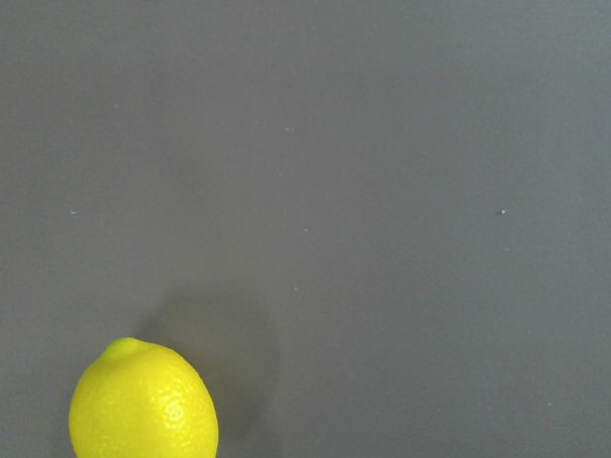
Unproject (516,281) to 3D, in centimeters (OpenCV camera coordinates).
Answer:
(12.6, 3.1, 27.9)

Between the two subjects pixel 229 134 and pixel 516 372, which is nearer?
pixel 229 134

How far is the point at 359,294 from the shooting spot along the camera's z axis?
10.70 inches

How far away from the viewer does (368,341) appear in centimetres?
27.4

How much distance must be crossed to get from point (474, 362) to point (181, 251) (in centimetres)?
18.6

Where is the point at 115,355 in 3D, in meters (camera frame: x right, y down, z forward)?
(-0.093, 0.062, 0.225)

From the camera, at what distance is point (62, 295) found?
25.9 cm

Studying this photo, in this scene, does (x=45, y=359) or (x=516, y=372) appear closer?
(x=45, y=359)

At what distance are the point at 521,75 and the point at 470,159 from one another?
0.057 meters

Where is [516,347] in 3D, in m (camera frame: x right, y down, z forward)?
(0.128, 0.072, 0.282)

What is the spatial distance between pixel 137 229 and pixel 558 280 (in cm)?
25.0

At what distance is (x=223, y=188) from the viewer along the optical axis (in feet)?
0.857

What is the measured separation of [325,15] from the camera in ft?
0.847

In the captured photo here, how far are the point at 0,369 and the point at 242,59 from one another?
222 millimetres

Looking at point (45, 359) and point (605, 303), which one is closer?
point (45, 359)

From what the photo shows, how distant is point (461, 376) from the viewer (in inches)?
11.04

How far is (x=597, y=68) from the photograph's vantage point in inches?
10.72

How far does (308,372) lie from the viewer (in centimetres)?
27.3

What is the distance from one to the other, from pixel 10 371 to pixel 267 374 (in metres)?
0.145

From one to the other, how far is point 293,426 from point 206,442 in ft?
0.215

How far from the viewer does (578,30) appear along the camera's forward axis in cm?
27.0
